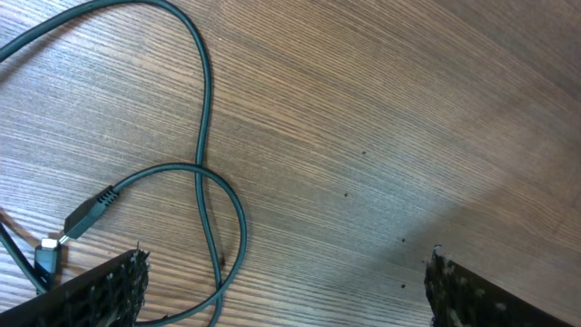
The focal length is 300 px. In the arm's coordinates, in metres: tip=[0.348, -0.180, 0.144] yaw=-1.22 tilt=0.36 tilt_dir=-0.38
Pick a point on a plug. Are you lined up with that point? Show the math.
Plug: at (89, 212)
Spot straight below the gripper: (243, 169)
Gap right in the picture ≈ -0.111 m
Gap up in the picture ≈ -0.023 m
Picture right, in the arm's axes = (cos(yaw), sin(yaw)) = (cos(-1.22), sin(-1.22)) = (0.344, -0.939)
Picture up, in the arm's axes = (-sin(yaw), cos(yaw)) = (0.939, 0.344)
Move = gap right · picture right + gap up · picture up = -0.111 · (0.344, -0.939) + (-0.023) · (0.939, 0.344) = (-0.060, 0.096) m
Target = tip + move = (0.348, -0.180) + (-0.060, 0.096) = (0.288, -0.084) m
Distance to move = √((-0.060)² + 0.096²) = 0.113 m
Lined up (within 0.02 m)? 0.113 ≥ 0.02, so no
